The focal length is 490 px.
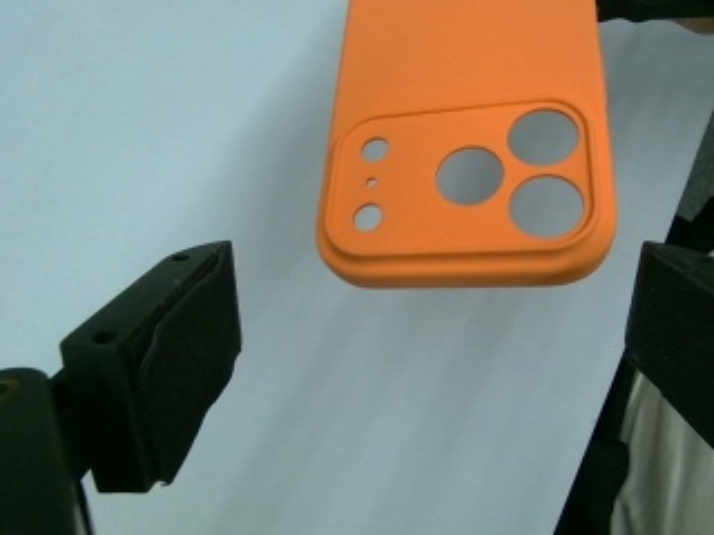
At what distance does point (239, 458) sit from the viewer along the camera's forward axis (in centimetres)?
22.5

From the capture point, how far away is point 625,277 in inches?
10.08

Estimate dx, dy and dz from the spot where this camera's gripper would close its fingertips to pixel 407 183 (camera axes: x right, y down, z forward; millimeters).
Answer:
(-8, -29, 11)

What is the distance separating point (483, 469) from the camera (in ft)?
0.743

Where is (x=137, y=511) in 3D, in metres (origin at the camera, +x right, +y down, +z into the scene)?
(-0.094, 0.106, 0.218)

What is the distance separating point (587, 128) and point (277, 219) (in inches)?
6.88

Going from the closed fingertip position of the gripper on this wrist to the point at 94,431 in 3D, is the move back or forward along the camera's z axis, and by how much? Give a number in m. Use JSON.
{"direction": "back", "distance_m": 0.047}

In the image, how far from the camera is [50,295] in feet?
0.797

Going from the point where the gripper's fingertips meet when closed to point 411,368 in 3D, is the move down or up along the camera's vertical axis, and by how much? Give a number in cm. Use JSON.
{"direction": "down", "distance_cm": 4.3}

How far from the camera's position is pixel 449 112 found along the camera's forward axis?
0.417 feet

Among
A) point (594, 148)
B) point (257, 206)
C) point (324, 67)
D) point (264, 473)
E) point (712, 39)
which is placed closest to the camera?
point (594, 148)

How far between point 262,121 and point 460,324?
0.155 metres

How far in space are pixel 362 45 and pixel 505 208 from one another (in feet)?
0.229

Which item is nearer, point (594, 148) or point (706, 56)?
point (594, 148)

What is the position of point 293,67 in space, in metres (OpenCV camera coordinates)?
(-0.036, -0.115, 0.283)

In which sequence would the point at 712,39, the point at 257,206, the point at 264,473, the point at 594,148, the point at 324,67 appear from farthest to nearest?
the point at 712,39 > the point at 324,67 > the point at 257,206 > the point at 264,473 > the point at 594,148

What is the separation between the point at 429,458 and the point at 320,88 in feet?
0.683

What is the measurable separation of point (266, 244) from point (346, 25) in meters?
0.129

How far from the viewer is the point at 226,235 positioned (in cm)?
25.4

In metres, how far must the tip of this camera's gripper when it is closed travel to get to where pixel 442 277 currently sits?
0.006

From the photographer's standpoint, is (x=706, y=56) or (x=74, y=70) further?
(x=706, y=56)

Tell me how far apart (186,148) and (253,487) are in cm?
17.4

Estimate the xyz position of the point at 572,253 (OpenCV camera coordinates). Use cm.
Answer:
(4.8, -0.3, 10.3)

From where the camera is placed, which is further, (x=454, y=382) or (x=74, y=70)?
(x=74, y=70)

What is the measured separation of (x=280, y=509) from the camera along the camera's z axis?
22.0 cm

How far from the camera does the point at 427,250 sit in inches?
4.48

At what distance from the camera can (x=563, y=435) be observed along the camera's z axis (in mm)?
232
